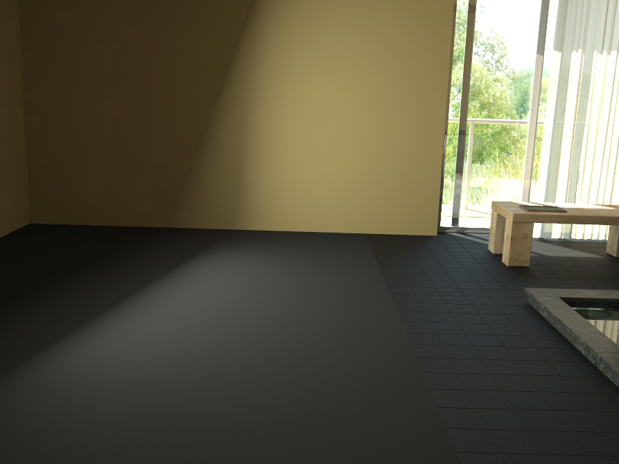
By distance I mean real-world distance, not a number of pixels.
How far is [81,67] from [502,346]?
4.01 metres

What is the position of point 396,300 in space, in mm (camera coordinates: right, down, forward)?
(519, 412, 3693)

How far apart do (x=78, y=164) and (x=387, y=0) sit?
296cm

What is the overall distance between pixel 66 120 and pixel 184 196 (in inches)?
46.0

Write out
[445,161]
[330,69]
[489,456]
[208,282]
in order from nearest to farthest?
[489,456] < [208,282] < [330,69] < [445,161]

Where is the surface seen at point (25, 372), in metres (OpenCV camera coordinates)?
(-1.20, 0.60, 2.64)

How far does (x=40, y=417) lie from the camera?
2298 millimetres

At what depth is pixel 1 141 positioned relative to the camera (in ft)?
15.8

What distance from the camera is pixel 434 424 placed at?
233 cm

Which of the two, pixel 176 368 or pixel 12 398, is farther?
pixel 176 368

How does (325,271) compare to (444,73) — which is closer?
(325,271)

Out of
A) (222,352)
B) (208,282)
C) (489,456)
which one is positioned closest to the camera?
(489,456)

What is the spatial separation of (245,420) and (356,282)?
184 centimetres

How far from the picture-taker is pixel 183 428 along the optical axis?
2.26 m

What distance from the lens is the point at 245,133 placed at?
206 inches

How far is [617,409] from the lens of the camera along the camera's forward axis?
2485 mm

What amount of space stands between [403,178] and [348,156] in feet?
1.69

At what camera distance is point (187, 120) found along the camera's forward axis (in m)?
5.20

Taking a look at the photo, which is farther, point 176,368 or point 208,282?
point 208,282

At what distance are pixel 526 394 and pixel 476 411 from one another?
0.29m

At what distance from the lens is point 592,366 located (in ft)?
9.45

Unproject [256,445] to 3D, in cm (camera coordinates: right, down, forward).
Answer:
(-18, 74, 216)

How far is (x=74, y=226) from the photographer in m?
5.33
